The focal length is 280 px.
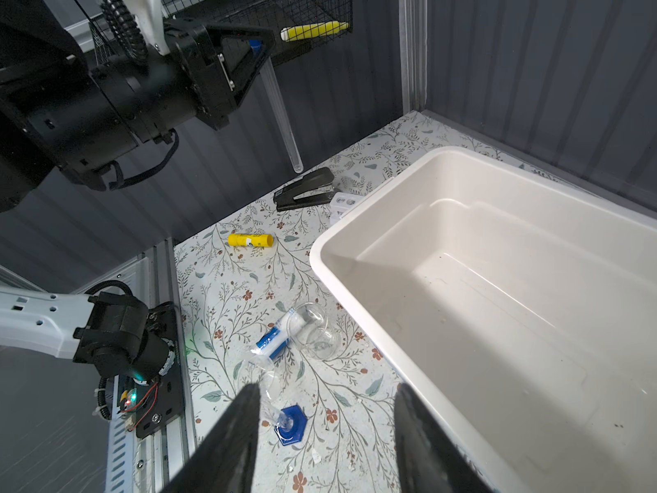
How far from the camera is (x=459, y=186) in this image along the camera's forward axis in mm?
362

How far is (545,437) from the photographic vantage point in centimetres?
29.4

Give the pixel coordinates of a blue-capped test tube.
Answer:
(282, 115)

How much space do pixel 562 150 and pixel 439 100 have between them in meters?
0.318

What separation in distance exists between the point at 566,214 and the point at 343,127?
1.854 feet

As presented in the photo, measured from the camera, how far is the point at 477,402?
328 mm

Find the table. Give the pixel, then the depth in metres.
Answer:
(225, 273), 0.560 metres

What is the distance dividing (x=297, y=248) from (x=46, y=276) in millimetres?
563

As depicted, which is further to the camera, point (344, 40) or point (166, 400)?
point (344, 40)

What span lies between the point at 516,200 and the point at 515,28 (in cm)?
36.8

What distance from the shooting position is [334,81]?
0.647 m

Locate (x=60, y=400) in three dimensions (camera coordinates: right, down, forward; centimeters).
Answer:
(-46.0, 24.7, 47.7)

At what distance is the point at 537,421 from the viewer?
0.304 meters

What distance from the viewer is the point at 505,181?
1.006 ft

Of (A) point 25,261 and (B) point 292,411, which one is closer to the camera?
(B) point 292,411

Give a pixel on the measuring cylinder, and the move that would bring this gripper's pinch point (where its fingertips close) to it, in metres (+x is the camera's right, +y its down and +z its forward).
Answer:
(288, 424), offset (-0.049, 0.164, 0.261)

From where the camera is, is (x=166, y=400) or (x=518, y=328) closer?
(x=518, y=328)

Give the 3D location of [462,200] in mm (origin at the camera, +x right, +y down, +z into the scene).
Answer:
(181, -59, 371)

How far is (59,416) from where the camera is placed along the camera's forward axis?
1.501 ft

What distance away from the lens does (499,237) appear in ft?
1.155
